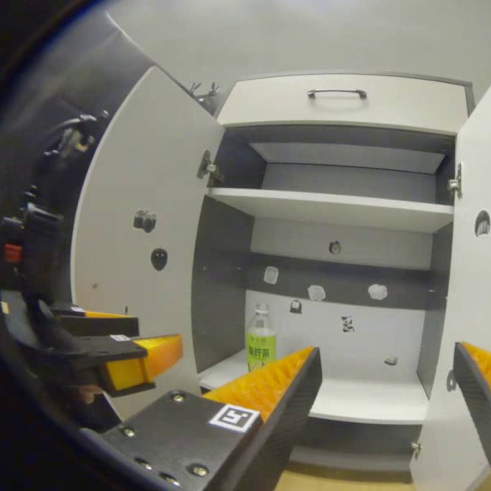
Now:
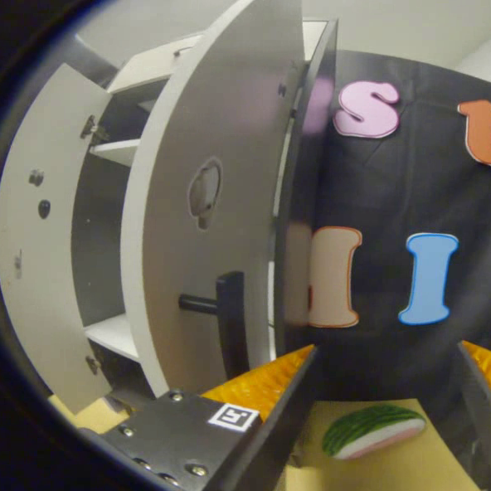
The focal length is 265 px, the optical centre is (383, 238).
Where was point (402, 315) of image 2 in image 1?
out of view
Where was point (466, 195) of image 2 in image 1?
out of view
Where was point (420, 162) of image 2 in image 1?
out of view
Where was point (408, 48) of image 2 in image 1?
hidden
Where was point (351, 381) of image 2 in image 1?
hidden
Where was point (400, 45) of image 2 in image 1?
hidden
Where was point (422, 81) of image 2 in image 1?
out of view
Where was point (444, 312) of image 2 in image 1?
out of view
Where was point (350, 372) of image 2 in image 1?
hidden
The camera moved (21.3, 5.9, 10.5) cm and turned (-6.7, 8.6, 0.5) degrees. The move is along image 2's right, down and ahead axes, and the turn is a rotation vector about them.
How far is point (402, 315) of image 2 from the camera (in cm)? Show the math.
Match in image 1: out of view, so can't triangulate
Estimated depth: about 77.4 cm
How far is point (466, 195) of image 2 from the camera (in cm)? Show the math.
Match in image 1: out of view, so can't triangulate
Estimated depth: about 80.0 cm
